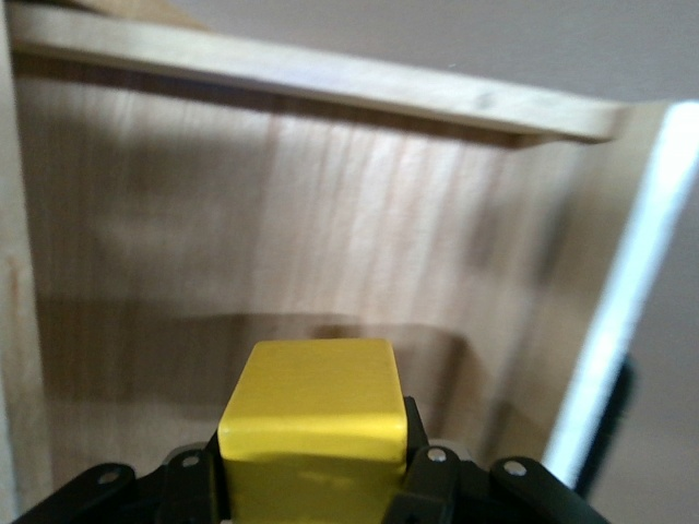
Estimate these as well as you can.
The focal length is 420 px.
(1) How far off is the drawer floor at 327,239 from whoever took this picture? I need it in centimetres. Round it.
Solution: around 19 centimetres
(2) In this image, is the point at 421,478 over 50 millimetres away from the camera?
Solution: yes
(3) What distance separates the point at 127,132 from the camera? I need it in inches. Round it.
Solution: around 7 inches
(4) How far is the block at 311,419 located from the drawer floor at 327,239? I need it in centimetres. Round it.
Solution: around 9 centimetres
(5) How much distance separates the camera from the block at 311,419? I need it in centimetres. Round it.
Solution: around 12 centimetres
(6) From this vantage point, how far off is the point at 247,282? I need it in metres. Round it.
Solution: around 0.19 metres
